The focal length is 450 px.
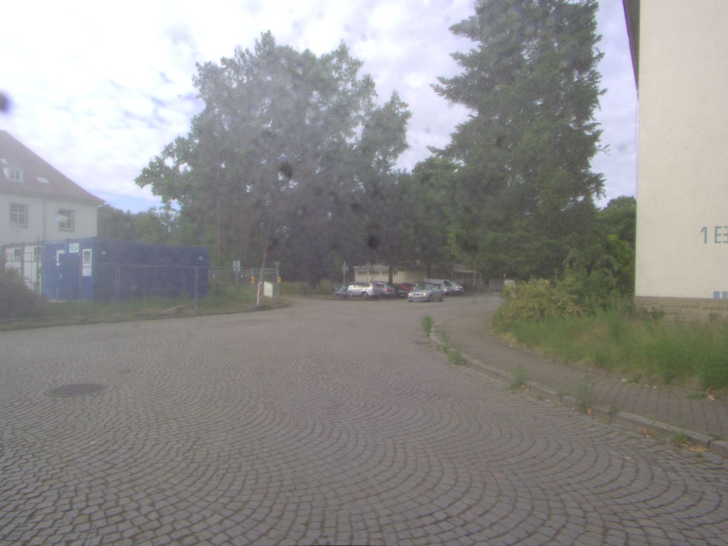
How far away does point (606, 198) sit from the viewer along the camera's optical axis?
63.4 feet

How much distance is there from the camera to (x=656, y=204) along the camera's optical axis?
14.4 m

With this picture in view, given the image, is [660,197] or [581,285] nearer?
[581,285]

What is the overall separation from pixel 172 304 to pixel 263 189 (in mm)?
17019

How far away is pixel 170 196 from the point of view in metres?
63.0

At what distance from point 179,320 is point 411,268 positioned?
55.2 metres

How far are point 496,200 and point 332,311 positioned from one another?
9140 mm

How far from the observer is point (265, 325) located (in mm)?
14789

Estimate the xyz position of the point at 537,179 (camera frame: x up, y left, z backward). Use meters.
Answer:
(2.93, -5.65, -15.06)

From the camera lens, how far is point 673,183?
46.4ft

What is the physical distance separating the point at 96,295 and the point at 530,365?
1756 cm

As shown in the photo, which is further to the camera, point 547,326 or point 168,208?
point 168,208

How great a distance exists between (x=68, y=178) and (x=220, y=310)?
39121 mm

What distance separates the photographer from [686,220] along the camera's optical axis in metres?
14.0

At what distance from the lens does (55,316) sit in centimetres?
1540

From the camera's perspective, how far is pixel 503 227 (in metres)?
16.7

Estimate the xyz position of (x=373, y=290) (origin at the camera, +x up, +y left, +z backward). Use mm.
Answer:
(-1480, -839, -40295)

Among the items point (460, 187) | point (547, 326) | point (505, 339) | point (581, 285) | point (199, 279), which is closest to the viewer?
point (547, 326)

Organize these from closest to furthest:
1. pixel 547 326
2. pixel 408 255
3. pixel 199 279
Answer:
pixel 547 326 → pixel 199 279 → pixel 408 255

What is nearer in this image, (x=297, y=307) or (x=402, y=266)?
(x=297, y=307)

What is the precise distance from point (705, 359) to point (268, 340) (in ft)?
28.8

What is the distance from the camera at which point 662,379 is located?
682cm

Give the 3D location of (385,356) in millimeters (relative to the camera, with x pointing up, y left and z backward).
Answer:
(-1732, -441, -9606)
